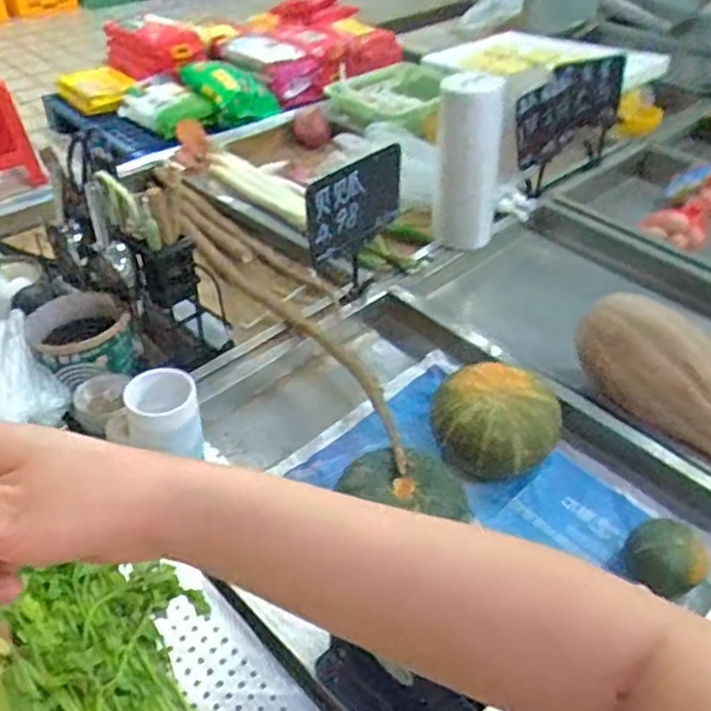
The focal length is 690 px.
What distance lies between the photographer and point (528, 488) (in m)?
0.871

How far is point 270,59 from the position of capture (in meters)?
2.138

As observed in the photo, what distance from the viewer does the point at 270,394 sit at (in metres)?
0.949

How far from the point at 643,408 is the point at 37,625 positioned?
2.389 ft

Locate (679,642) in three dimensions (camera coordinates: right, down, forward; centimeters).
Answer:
(13.8, 12.3, 29.4)

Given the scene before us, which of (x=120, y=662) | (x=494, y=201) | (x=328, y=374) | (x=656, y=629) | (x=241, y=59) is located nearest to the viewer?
(x=656, y=629)

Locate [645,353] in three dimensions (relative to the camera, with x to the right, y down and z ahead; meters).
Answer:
(0.365, -0.002, 0.864)

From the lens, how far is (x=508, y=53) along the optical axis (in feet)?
4.703

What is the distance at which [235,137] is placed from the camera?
151.2cm

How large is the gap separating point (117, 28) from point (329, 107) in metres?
1.116

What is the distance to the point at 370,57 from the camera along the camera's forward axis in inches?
84.95

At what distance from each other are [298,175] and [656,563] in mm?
924

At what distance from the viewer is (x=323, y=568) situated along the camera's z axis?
0.309 meters

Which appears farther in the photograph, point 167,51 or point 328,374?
point 167,51

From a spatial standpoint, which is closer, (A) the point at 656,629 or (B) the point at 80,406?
(A) the point at 656,629

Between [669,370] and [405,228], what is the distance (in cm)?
51.4

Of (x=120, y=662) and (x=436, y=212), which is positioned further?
(x=436, y=212)

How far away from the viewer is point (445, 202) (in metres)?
1.093

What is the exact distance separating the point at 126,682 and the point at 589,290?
2.915 ft

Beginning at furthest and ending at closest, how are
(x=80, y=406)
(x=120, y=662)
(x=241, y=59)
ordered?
(x=241, y=59) → (x=80, y=406) → (x=120, y=662)

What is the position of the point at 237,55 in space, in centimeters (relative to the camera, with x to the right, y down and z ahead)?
(-36.7, -93.8, 214.7)

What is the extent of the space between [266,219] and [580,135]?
569 mm

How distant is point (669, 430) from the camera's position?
2.788 feet
